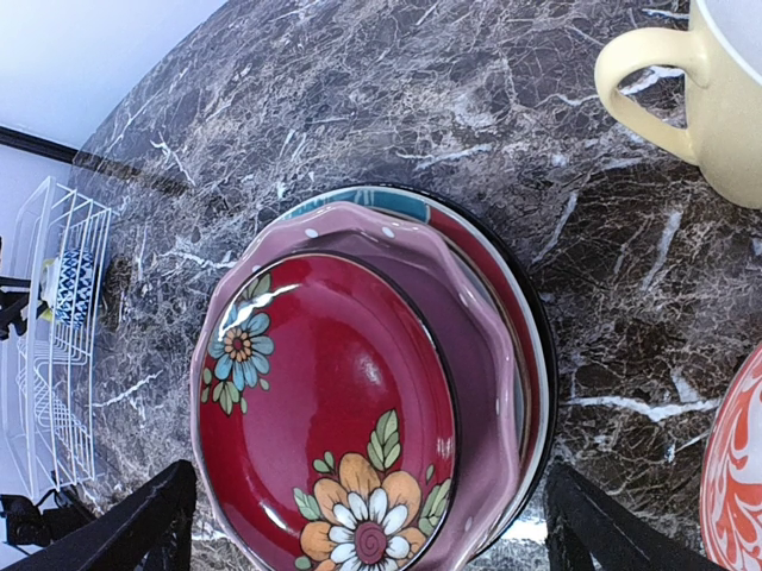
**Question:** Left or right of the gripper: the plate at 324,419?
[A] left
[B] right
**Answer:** [A]

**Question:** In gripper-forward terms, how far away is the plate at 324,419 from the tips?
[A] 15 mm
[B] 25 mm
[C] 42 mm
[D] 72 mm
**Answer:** [D]

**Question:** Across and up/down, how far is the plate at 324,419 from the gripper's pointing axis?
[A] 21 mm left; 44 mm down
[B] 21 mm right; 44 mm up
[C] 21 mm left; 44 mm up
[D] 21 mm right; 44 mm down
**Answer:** [A]

